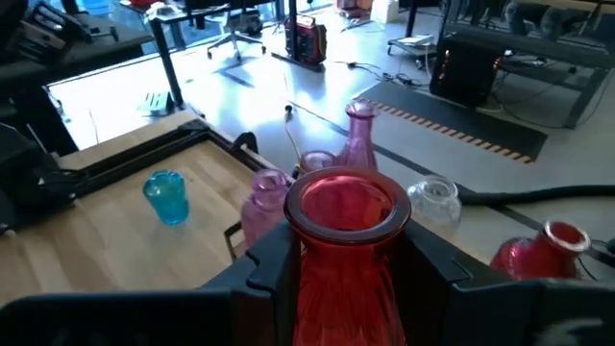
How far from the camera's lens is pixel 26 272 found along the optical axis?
0.506m

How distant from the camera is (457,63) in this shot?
265.2 centimetres

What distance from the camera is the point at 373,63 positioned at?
3458mm

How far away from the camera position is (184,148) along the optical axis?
0.771 meters

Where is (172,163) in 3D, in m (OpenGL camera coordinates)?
(-0.332, 0.023, -0.728)

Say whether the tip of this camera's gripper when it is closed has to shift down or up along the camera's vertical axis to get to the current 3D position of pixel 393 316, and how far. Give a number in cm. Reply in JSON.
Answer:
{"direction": "down", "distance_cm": 2.5}

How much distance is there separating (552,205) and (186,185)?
2.015 meters

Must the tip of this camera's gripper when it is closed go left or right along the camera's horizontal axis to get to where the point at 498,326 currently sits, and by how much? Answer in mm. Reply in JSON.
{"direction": "right", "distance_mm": 18}

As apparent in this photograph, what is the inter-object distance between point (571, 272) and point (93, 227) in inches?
27.52

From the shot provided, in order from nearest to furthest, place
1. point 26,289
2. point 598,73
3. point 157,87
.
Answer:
point 26,289 → point 598,73 → point 157,87

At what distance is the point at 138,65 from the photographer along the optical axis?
3301 millimetres

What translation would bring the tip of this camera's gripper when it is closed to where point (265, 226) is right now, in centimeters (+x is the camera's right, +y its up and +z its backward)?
(-5.2, -2.7, -16.1)

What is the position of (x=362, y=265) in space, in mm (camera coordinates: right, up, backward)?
(14, -26, -88)

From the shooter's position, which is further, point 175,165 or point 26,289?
point 175,165

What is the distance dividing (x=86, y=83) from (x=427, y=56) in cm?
341.2

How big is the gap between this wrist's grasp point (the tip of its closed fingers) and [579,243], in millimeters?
213

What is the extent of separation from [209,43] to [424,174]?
9.838 feet

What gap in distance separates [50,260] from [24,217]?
4.80 inches

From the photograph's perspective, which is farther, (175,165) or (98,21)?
(98,21)

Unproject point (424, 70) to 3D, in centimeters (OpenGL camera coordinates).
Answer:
(115.5, 107.8, -325.3)

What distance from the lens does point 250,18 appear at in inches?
137.20

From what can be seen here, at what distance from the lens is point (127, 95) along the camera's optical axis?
2769mm

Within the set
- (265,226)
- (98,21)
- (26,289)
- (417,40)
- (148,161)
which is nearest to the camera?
(265,226)

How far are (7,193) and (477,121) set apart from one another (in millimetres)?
2761

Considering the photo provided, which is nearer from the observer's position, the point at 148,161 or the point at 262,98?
the point at 148,161

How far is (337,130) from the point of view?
244.4cm

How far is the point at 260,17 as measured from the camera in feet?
11.877
